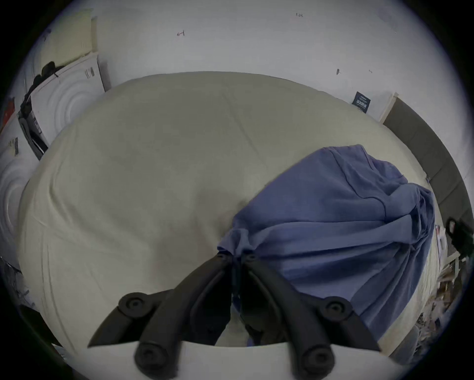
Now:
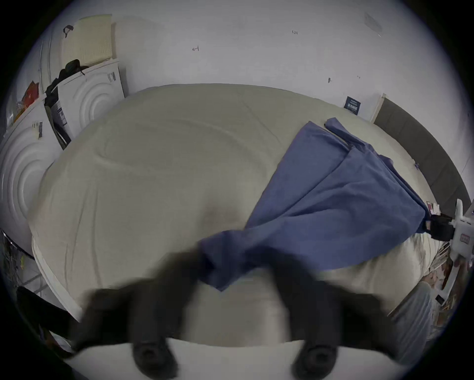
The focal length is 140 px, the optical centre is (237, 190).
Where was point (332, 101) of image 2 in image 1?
[339, 94]
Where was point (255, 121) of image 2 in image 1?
[234, 129]
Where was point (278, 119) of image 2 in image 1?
[272, 124]
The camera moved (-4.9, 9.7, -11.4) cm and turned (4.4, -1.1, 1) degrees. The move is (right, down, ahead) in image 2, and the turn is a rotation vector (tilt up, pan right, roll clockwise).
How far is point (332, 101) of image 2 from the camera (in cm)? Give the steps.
Same point in image 1: (339, 94)
Lens distortion: too large to triangulate
Depth ≈ 80.6 cm
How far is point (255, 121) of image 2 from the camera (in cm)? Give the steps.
Same point in image 1: (234, 129)
Lens distortion: too large to triangulate
Depth ≈ 33.0 cm
